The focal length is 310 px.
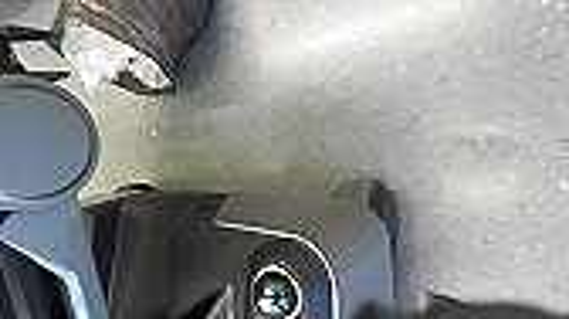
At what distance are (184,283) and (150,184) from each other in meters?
0.450

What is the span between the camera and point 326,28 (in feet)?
1.803

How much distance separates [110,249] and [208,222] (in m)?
0.264

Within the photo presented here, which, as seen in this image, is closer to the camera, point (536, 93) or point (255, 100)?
point (536, 93)

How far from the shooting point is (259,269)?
0.984ft

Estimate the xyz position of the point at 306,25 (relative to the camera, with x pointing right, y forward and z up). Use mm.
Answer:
(42, 569, 249)

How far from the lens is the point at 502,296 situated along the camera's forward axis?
42.8cm

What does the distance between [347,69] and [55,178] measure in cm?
44.3

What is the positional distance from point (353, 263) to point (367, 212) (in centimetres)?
7.9

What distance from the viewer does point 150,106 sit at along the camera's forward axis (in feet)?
2.683

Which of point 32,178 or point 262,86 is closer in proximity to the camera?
point 32,178

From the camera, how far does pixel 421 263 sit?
482 mm

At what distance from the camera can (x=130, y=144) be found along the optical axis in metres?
0.880

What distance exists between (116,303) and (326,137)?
449 mm

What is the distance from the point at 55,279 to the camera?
31.2 centimetres

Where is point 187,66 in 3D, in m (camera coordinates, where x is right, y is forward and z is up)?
(-0.229, 0.730, 0.223)

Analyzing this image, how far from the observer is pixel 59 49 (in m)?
0.628

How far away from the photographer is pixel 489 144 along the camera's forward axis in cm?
43.1

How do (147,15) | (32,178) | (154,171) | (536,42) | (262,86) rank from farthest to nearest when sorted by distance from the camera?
(154,171), (262,86), (147,15), (536,42), (32,178)

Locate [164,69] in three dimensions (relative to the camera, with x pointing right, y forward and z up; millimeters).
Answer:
(-222, 568, 167)

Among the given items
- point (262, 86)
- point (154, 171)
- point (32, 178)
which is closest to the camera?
point (32, 178)

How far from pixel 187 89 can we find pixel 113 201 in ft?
1.033
